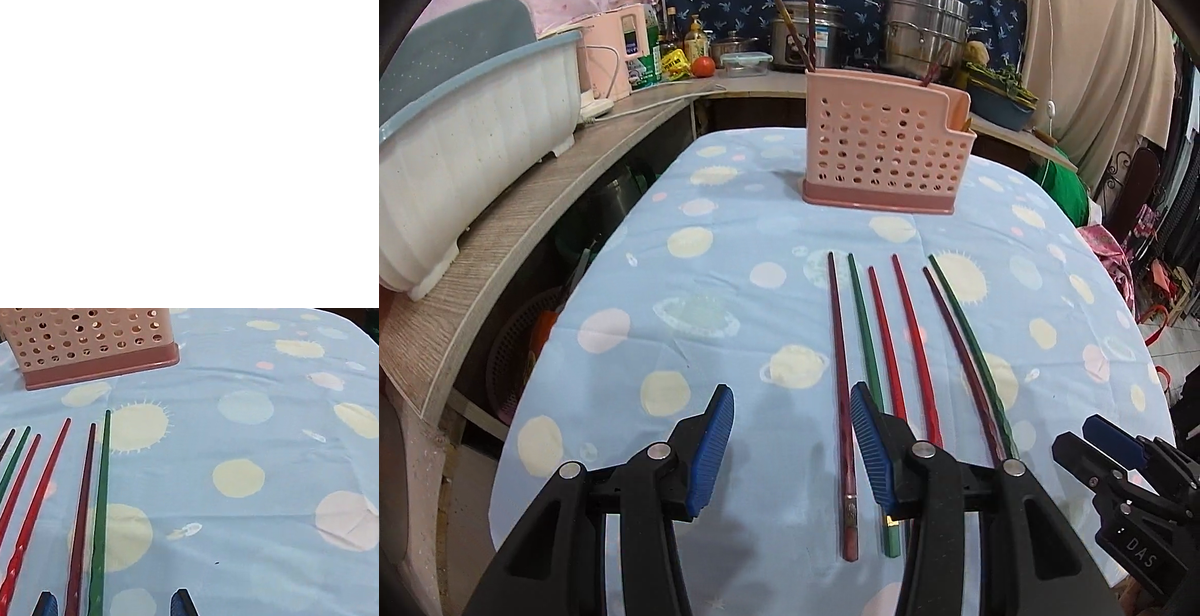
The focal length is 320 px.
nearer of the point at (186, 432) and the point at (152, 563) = The point at (152, 563)
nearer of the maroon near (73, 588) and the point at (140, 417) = The maroon near (73, 588)
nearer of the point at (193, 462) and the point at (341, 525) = The point at (341, 525)
